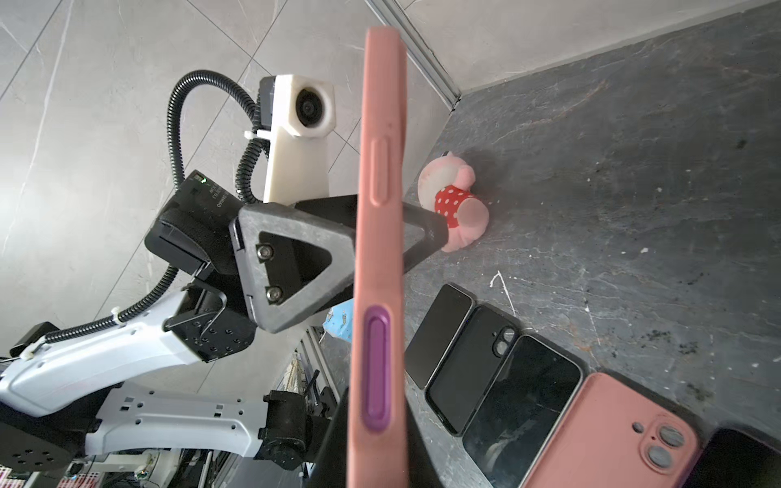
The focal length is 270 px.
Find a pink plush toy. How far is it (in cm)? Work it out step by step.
Position in the image: (446, 180)
Edges: (434, 160), (472, 241)
Span in pixels = √((472 - 434)² + (241 - 160)²) = 89 px
Real span ≈ 15.7 cm
Distance from the camera = focal length · real span / span in pixels = 270 · 15.7 / 89 = 47.6 cm
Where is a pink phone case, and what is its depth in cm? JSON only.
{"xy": [595, 454], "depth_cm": 24.0}
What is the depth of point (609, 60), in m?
0.420
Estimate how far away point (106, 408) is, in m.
0.329
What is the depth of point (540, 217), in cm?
38.6
